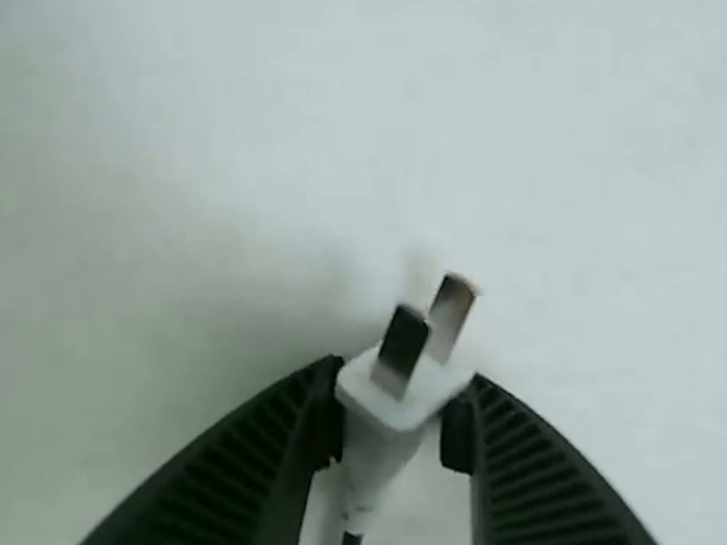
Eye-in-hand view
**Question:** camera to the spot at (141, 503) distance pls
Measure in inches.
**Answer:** 3.5 inches

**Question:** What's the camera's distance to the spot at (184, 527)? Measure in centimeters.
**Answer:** 8.5 centimeters

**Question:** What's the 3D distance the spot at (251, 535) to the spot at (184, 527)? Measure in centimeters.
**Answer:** 0.8 centimeters

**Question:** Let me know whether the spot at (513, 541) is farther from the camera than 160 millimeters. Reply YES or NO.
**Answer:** NO

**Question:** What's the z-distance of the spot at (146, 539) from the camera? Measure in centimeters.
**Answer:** 8.4 centimeters

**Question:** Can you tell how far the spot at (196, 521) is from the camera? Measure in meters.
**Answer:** 0.087 meters

